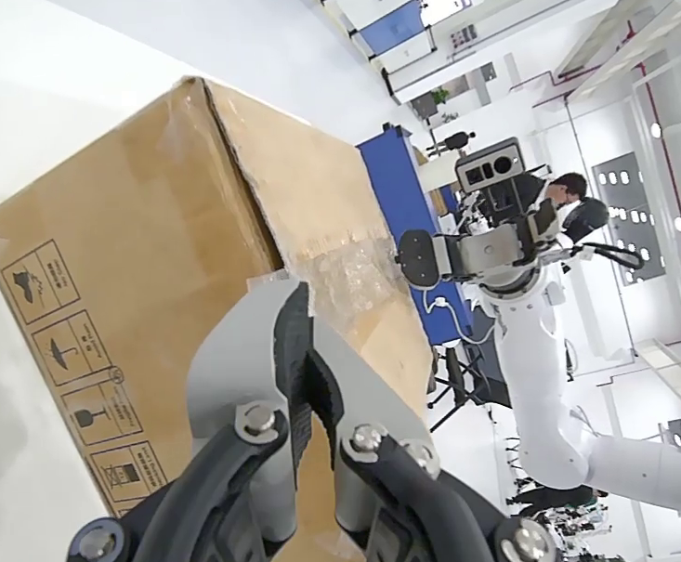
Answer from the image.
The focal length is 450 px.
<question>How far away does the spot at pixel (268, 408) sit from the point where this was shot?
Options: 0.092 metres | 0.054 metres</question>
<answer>0.092 metres</answer>
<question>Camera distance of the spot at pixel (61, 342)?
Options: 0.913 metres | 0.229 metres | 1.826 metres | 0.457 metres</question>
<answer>0.229 metres</answer>
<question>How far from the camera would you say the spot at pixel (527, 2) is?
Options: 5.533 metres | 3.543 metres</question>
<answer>5.533 metres</answer>
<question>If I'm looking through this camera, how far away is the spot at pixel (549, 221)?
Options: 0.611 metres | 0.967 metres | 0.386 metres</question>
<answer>0.386 metres</answer>
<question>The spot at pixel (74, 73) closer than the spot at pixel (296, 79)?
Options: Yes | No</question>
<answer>Yes</answer>
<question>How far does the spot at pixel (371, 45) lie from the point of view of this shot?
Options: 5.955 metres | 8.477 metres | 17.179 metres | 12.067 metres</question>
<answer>5.955 metres</answer>
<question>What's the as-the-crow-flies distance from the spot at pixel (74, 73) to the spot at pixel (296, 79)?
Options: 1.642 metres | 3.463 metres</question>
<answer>3.463 metres</answer>
